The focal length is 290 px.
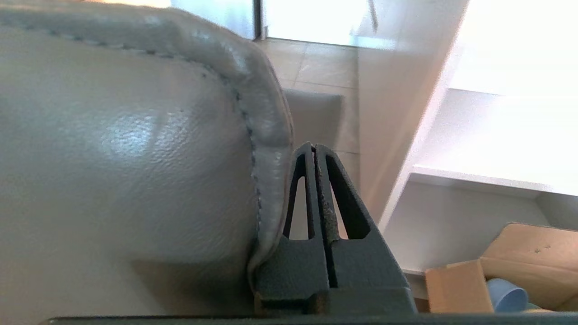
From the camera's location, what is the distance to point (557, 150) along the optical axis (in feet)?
1.743

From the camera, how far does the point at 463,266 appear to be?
25.65 inches

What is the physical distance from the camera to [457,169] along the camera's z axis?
49.3 cm

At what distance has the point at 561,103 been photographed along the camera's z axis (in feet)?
2.066

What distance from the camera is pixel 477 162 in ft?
1.654

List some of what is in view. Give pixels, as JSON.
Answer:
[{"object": "cardboard box", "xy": [519, 266]}]

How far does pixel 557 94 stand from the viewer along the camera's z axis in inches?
24.65

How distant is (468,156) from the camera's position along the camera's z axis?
51.5 centimetres

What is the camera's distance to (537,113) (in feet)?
1.991
